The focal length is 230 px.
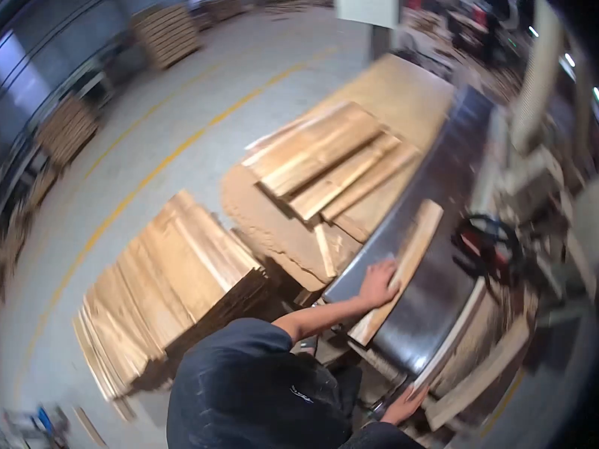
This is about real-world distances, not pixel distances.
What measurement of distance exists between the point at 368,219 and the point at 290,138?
1.310ft

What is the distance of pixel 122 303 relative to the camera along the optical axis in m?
0.72

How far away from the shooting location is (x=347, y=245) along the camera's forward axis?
29.16 inches

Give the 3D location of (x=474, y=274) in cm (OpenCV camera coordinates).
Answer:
(62.7, 17.2, 62.4)

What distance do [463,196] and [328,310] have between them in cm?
68.4

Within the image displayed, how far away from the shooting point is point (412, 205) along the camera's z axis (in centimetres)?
76.2

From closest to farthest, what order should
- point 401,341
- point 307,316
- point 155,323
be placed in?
point 307,316 < point 401,341 < point 155,323

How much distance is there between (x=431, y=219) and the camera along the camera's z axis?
2.319 feet

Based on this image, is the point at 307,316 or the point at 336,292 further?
the point at 336,292

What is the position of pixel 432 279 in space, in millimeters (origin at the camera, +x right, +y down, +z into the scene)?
(433, 172, 636)

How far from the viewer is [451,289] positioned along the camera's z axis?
0.62 meters

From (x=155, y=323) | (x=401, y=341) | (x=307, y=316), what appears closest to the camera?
(x=307, y=316)

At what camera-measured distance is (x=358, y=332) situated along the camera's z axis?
0.59 m

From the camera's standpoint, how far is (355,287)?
2.139 ft

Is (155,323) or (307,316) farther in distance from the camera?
(155,323)

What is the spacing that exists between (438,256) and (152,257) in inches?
43.94

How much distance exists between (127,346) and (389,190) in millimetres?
1178

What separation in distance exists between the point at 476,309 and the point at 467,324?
0.195ft

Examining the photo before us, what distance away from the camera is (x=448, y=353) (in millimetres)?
517

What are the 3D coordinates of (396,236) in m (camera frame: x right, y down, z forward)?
(0.321, 0.038, 0.708)

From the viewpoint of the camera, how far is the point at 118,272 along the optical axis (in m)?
0.81

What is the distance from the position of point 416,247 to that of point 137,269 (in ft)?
3.64

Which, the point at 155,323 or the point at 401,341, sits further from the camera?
the point at 155,323
